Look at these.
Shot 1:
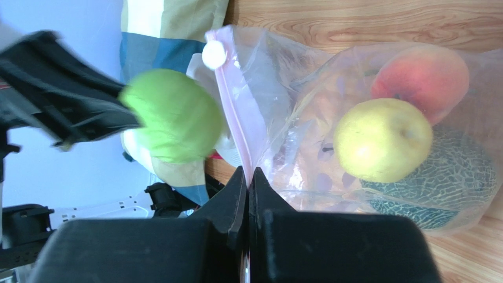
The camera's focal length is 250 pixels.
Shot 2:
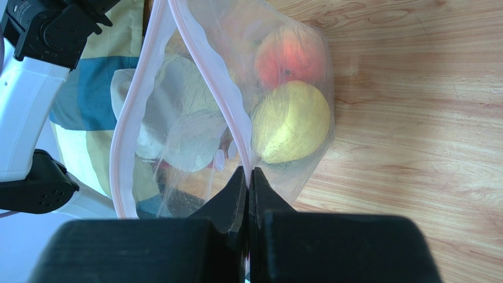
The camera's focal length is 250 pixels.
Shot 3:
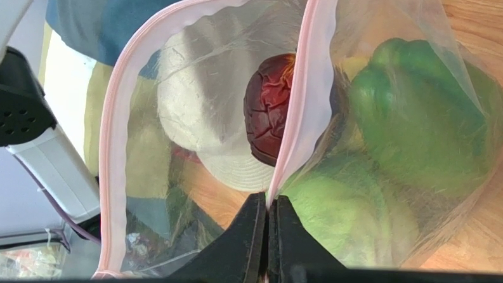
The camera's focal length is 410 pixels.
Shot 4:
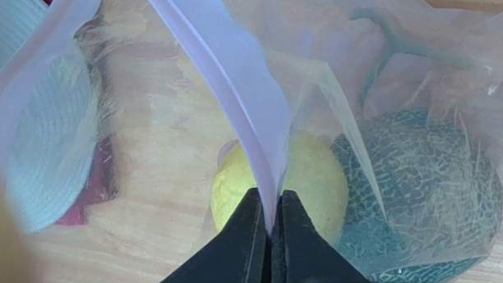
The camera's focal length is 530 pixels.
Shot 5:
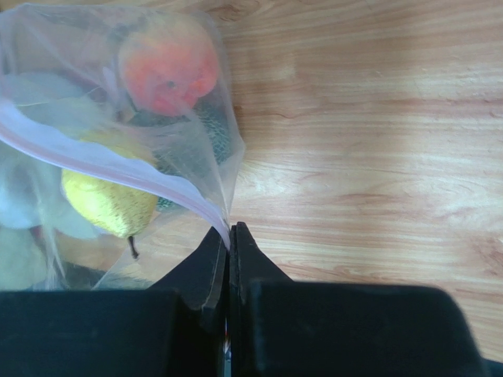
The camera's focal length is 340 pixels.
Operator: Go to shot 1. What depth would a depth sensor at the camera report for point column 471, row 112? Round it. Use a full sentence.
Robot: Point column 471, row 112 lies at roughly 20 cm from the camera.
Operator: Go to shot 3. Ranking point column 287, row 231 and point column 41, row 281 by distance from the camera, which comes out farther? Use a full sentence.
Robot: Of point column 287, row 231 and point column 41, row 281, the more remote from the camera is point column 287, row 231.
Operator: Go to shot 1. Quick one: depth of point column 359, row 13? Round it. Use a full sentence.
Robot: Seen from the camera, point column 359, row 13 lies at a depth of 38 cm.
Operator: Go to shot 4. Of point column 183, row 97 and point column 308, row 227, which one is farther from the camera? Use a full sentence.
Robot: Comparing point column 183, row 97 and point column 308, row 227, the more distant object is point column 183, row 97.
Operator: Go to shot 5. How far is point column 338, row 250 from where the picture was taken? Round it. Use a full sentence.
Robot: The camera is separated from point column 338, row 250 by 39 cm.
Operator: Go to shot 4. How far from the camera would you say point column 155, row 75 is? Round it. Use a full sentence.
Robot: The picture puts point column 155, row 75 at a depth of 48 cm.
